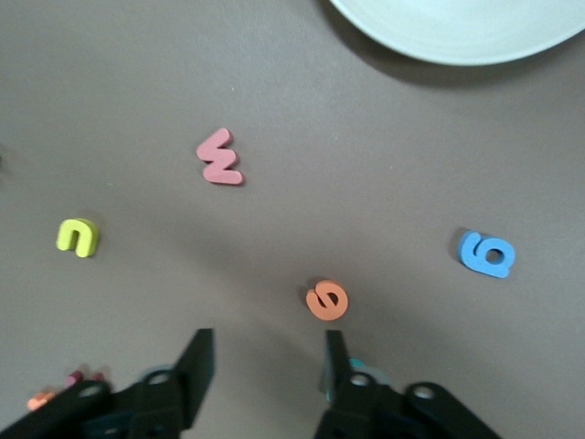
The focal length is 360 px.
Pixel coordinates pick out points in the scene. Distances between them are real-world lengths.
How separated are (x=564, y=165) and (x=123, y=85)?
0.941 ft

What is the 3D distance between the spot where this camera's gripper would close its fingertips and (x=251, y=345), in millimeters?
91

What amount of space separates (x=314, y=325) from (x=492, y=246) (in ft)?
0.41

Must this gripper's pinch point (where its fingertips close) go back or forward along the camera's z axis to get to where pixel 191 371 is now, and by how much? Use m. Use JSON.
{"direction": "back", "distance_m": 0.033}

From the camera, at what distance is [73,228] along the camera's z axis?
0.785 ft

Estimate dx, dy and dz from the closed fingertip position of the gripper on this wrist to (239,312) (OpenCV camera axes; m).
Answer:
(-0.028, 0.004, 0.082)

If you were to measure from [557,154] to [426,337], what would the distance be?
0.14 metres

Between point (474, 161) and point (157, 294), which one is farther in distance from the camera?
point (157, 294)

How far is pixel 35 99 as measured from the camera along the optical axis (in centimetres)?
23.7

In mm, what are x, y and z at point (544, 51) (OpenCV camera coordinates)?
(150, -102, 211)

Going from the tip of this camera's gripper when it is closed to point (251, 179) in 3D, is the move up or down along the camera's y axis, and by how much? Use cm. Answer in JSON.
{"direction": "up", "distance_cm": 8.7}

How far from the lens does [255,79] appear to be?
8.87 inches

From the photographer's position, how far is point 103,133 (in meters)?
0.24

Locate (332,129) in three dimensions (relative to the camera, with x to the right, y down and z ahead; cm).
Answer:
(2.4, -5.8, 22.6)

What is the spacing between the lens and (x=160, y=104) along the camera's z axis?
0.23 m

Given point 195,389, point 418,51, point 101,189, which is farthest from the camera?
point 101,189

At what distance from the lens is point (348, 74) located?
22.1 centimetres

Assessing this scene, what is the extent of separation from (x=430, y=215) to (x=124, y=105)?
213mm

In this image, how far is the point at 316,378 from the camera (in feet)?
0.81

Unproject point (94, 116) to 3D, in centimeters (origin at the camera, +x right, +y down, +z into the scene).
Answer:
(-13.5, -7.0, 23.6)

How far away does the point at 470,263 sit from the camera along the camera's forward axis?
0.731ft

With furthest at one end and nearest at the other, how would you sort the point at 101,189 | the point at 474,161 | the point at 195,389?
the point at 101,189 > the point at 474,161 > the point at 195,389

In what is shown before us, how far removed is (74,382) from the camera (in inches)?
10.15

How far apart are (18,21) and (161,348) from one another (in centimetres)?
24.0

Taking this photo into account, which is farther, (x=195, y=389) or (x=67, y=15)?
(x=67, y=15)

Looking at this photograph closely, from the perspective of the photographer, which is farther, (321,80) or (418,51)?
(321,80)

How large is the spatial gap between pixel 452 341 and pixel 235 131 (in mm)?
202
